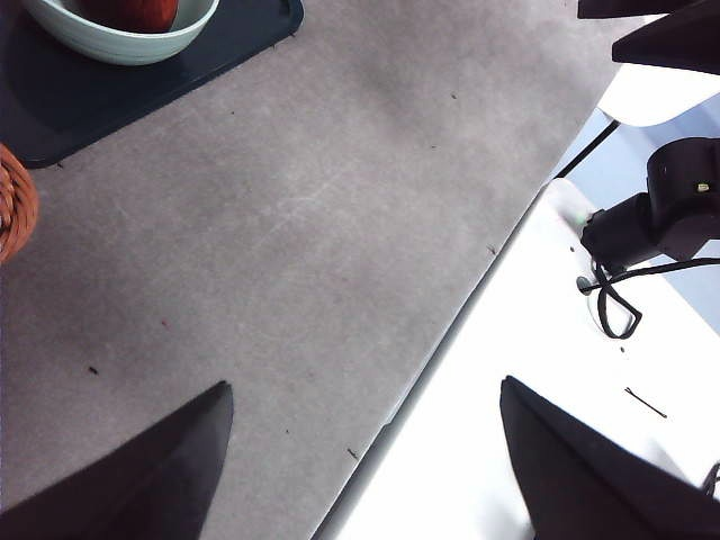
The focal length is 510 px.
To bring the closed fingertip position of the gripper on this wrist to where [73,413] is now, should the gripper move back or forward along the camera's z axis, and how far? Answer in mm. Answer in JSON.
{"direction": "forward", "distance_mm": 138}

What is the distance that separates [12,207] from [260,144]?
178 millimetres

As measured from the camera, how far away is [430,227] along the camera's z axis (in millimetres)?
425

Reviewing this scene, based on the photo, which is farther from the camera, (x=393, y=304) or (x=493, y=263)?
(x=493, y=263)

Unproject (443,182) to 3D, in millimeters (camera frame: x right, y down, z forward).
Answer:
(67, -78, 452)

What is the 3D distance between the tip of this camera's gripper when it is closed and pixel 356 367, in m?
0.228

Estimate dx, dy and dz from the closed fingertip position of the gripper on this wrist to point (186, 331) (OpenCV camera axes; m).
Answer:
(-0.108, 0.006, 0.178)

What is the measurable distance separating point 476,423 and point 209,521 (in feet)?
0.642

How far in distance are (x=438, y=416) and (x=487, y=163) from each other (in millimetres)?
250

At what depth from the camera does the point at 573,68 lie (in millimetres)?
631

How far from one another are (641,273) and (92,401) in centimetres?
45.6

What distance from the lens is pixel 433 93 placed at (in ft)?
1.591

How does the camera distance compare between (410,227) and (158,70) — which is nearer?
(158,70)

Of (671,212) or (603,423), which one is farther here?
(603,423)

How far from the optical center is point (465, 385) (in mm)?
385

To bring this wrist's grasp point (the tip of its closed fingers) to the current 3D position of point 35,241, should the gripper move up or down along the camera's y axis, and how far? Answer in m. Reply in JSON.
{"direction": "up", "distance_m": 0.046}

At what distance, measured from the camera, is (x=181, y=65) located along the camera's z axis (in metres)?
0.356

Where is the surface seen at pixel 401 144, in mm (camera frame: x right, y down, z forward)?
(28, -109, 441)

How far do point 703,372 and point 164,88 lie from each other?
58.0 centimetres

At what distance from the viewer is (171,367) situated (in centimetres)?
29.1

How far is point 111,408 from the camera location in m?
0.270

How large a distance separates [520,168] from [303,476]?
0.360m

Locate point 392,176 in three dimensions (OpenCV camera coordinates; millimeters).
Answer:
(20, -79, 423)

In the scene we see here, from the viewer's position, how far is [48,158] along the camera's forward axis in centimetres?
29.2

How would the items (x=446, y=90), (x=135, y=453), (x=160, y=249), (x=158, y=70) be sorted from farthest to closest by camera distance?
(x=446, y=90), (x=158, y=70), (x=160, y=249), (x=135, y=453)

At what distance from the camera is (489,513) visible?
35.9cm

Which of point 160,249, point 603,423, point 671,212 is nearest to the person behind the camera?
point 160,249
